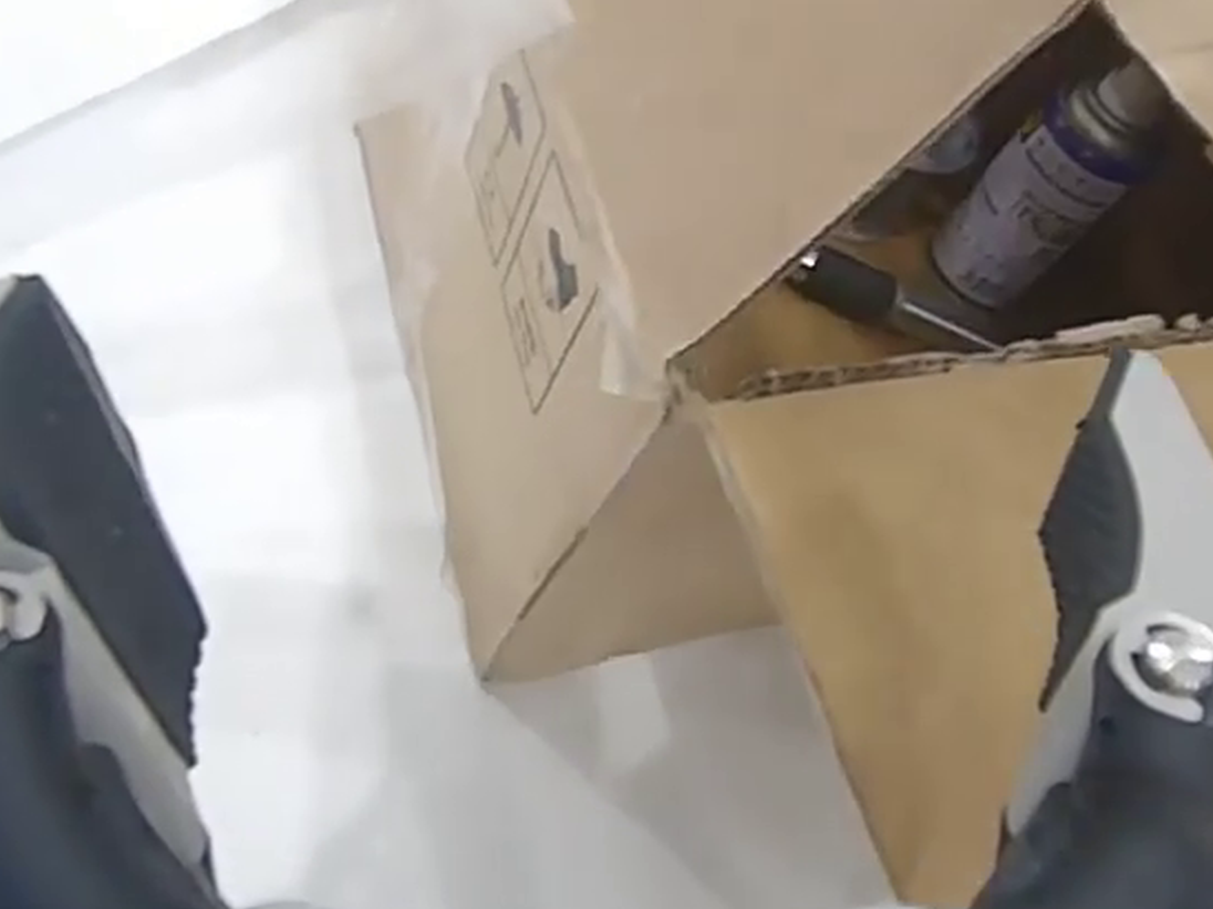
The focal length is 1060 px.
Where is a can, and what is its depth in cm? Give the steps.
Position in the image: (1056, 180)
Endpoints: (1012, 140), (1092, 222)
Size in the image = √((1092 − 1012)² + (222 − 140)²) = 115 px
Physical size ≈ 4.0 cm
Distance from the camera = focal length × physical size ÷ size in the image = 1060 × 4.0 ÷ 115 = 36.9 cm
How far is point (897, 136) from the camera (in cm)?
13.2
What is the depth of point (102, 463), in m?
0.107
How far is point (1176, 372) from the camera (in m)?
0.201
